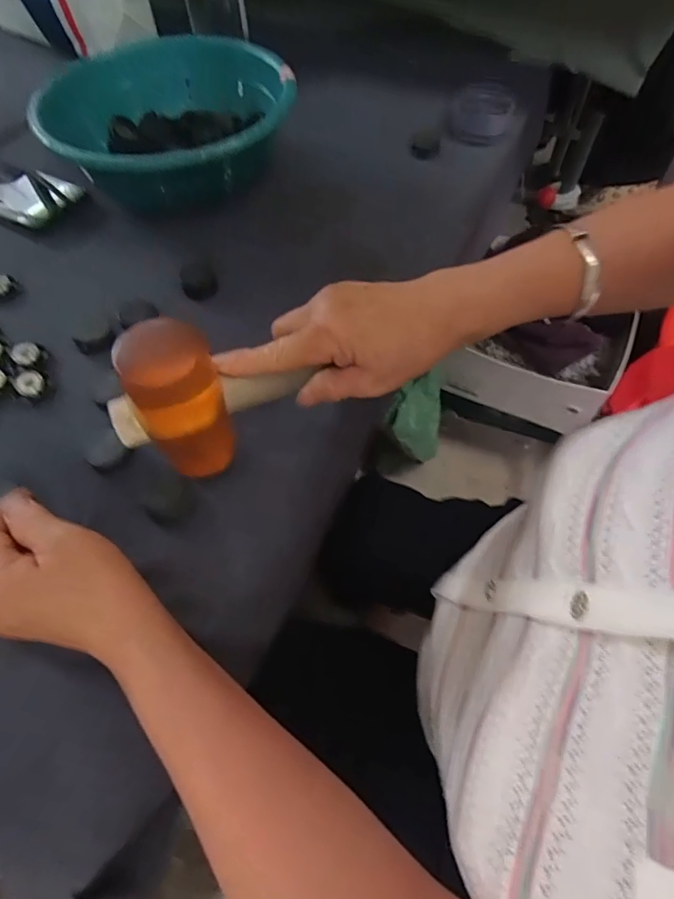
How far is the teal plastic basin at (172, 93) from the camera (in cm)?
54.0
